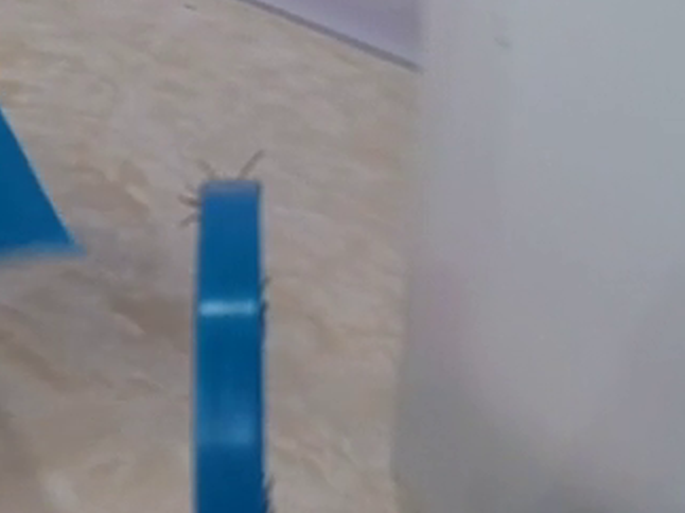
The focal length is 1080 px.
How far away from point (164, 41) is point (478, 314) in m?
0.40

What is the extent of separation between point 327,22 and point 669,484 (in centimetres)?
47.9

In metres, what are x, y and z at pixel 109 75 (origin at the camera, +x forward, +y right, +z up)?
(0.611, -0.134, 0.105)

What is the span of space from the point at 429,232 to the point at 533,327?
0.05m

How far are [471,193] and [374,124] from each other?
0.32 m

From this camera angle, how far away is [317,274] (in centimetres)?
49.5

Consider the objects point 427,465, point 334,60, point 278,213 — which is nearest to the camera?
point 427,465

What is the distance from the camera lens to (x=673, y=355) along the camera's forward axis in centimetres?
26.3

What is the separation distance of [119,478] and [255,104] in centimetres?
27.7

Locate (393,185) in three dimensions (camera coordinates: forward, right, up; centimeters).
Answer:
(56.0, 2.6, 3.7)

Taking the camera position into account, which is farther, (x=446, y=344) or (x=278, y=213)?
(x=278, y=213)

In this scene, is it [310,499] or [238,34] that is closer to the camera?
[310,499]

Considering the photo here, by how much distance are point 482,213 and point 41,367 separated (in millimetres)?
215

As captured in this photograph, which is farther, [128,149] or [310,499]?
[128,149]

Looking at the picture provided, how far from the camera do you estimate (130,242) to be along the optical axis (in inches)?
19.50

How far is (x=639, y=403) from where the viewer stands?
278 millimetres

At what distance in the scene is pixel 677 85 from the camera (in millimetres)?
221

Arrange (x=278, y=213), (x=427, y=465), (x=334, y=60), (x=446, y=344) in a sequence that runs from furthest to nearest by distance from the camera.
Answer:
(x=334, y=60) > (x=278, y=213) > (x=427, y=465) > (x=446, y=344)

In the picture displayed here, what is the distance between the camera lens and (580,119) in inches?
9.59

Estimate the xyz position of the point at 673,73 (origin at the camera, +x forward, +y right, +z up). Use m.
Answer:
(0.220, 0.069, 0.038)

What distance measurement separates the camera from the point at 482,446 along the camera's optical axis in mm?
331

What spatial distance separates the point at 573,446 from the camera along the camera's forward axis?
0.30 metres

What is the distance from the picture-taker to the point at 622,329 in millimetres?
267
